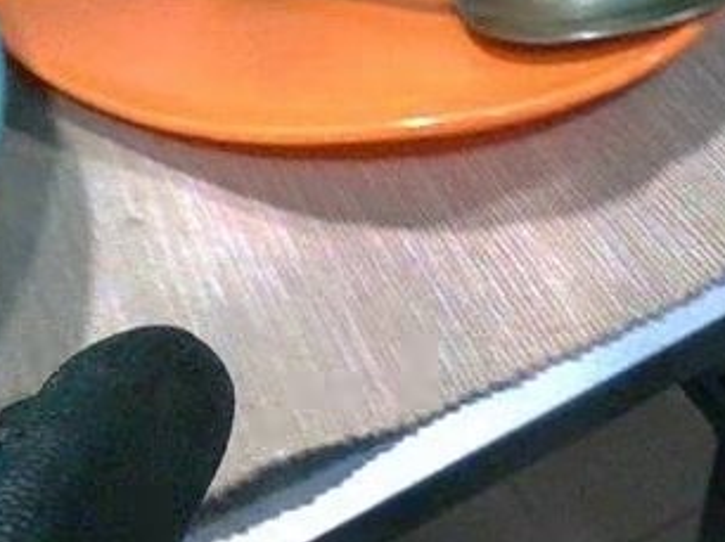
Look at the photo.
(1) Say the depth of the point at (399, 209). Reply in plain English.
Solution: The distance from the camera to the point at (399, 209) comes out to 19.8 cm.
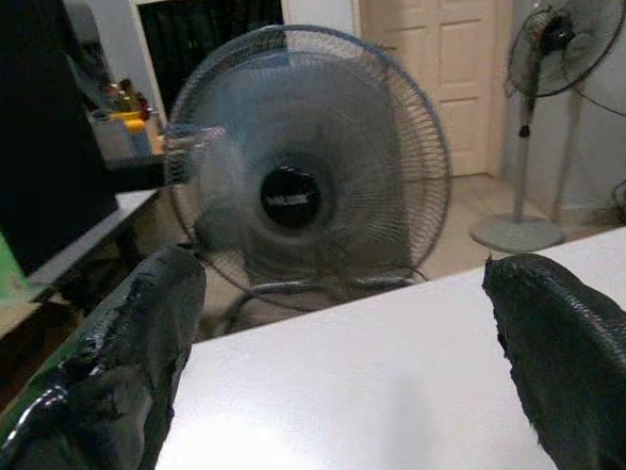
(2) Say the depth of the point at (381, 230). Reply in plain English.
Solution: The distance from the camera to the point at (381, 230) comes out to 63.7 cm.
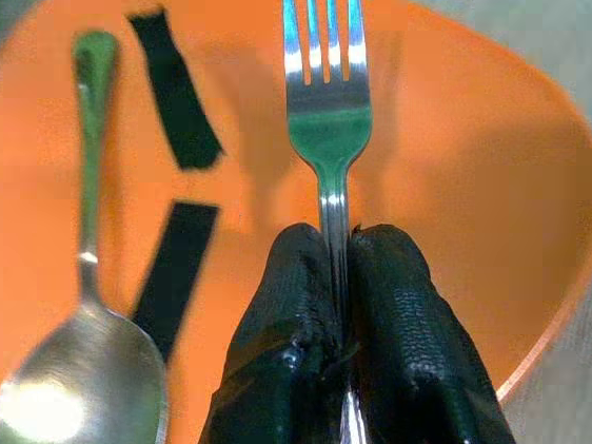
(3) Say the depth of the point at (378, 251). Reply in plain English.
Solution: The distance from the camera to the point at (378, 251) comes out to 8.2 cm.
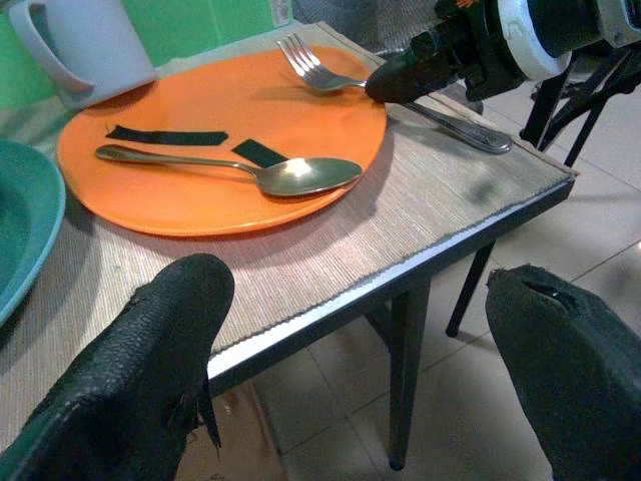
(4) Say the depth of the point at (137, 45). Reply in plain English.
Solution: The distance from the camera to the point at (137, 45) comes out to 31.7 cm.
